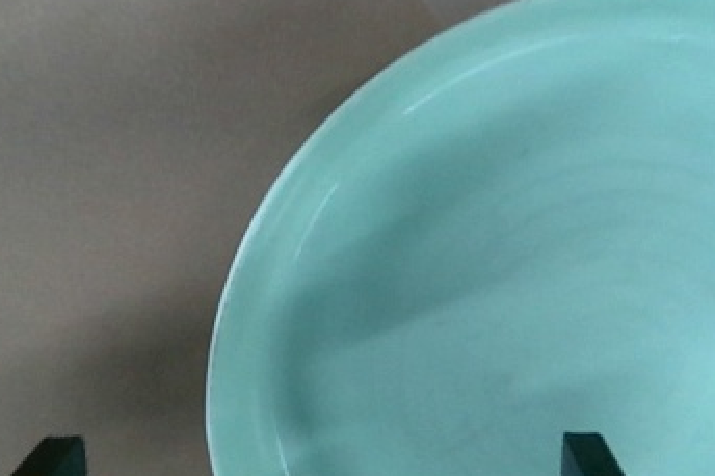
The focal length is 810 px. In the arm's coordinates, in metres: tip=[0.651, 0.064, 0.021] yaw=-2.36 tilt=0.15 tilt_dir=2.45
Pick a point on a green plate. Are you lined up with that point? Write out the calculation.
Green plate: pixel (684, 217)
Spot straight below the gripper: (327, 405)
Error right in the picture ≈ 0.079 m
Error up in the picture ≈ 0.043 m
Picture right, in the arm's axes = (cos(yaw), sin(yaw)) = (cos(-2.36), sin(-2.36)) = (-0.710, -0.704)
Picture up, in the arm's axes = (-sin(yaw), cos(yaw)) = (0.704, -0.710)
Move = error right × picture right + error up × picture up = 0.079 × (-0.710, -0.704) + 0.043 × (0.704, -0.710) = (-0.026, -0.086) m
New position = tip + move = (0.651, 0.064) + (-0.026, -0.086) = (0.625, -0.022) m
Length of the move = √((-0.026)² + (-0.086)²) = 0.090 m
Lined up (within 0.02 m)? 0.090 ≥ 0.02, so no
